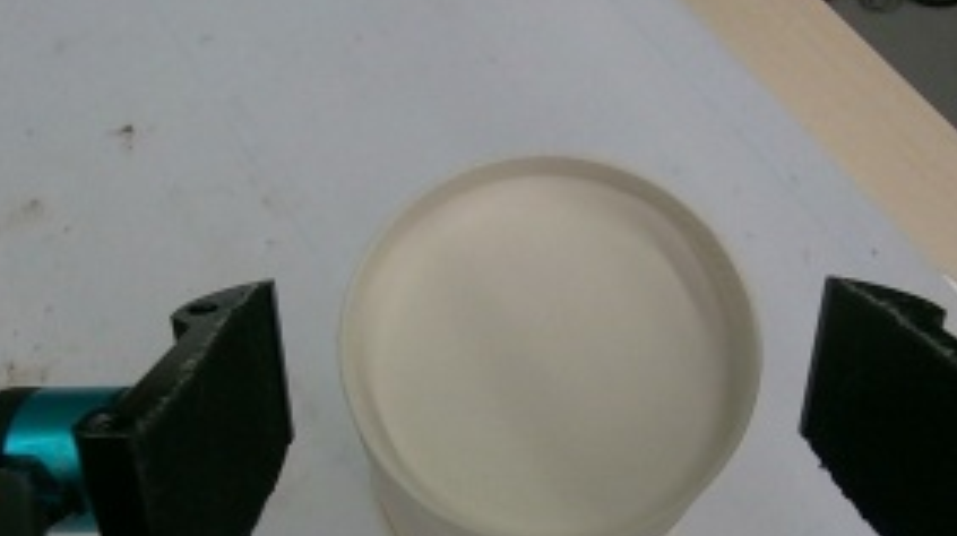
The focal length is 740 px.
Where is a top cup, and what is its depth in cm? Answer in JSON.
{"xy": [551, 374], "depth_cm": 9.5}
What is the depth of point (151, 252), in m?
0.303
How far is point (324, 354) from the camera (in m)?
0.287
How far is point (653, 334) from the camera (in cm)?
9.6
